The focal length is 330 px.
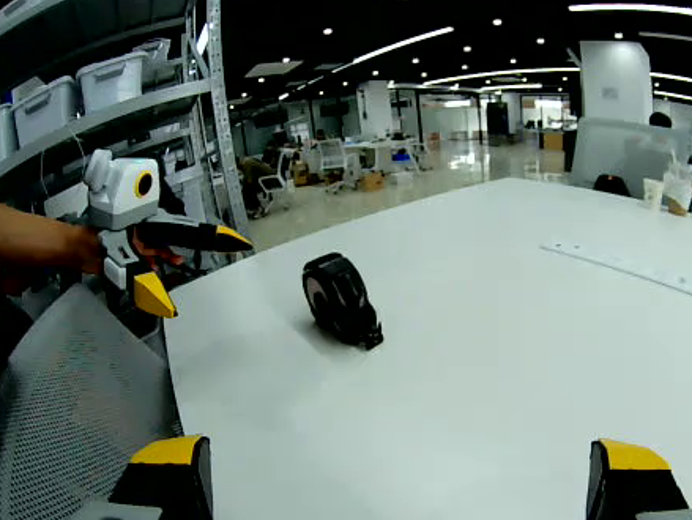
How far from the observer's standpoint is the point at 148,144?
5.644 ft

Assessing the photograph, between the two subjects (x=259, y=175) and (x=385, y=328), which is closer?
(x=385, y=328)

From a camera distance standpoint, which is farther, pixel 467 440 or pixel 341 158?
pixel 341 158

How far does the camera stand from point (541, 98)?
4.495 metres

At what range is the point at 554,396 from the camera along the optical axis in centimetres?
21.7

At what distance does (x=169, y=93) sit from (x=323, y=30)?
13.291 feet

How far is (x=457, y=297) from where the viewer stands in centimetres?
39.3

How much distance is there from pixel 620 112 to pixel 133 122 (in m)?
5.551

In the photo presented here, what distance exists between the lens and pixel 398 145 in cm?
478.3

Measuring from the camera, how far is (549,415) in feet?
0.662

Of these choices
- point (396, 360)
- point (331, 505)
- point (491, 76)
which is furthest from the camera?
point (491, 76)

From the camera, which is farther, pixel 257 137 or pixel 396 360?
pixel 257 137

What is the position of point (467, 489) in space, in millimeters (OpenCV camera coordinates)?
(73, 148, 167)

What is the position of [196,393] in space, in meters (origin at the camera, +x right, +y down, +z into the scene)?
(-0.164, 0.136, 0.311)

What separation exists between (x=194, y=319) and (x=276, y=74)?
572.5 cm

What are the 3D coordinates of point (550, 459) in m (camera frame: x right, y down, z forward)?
(0.136, 0.138, 0.167)

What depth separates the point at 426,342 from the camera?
324 mm

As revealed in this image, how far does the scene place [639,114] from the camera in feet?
10.181

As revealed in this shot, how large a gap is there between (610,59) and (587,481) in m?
5.693

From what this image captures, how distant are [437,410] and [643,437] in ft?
0.569

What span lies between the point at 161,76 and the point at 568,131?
5.496 meters

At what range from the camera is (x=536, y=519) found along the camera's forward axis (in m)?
0.131

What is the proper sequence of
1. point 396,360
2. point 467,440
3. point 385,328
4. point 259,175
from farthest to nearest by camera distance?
point 259,175
point 385,328
point 396,360
point 467,440
